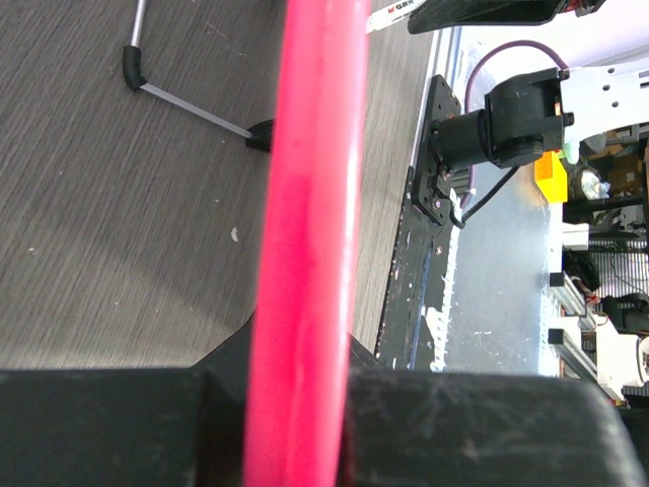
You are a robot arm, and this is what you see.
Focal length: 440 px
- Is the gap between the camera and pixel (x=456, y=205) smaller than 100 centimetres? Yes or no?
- yes
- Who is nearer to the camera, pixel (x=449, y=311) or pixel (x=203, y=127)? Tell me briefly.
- Looks like pixel (x=203, y=127).
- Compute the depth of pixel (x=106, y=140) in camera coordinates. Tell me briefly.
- Maybe 25.0 centimetres.
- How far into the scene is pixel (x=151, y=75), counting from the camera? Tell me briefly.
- Roughly 27.6 centimetres.
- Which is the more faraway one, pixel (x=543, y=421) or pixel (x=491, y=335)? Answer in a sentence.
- Pixel (x=491, y=335) sits farther back.
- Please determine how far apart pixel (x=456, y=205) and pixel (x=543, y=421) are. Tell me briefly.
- Straight line: 58.1 centimetres.
